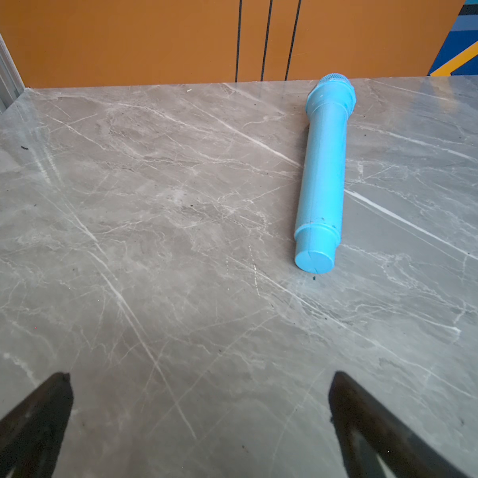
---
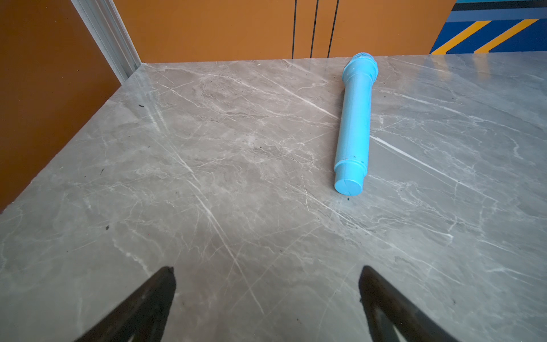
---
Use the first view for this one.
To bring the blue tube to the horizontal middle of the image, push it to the left.
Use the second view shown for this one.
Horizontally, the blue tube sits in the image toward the right.
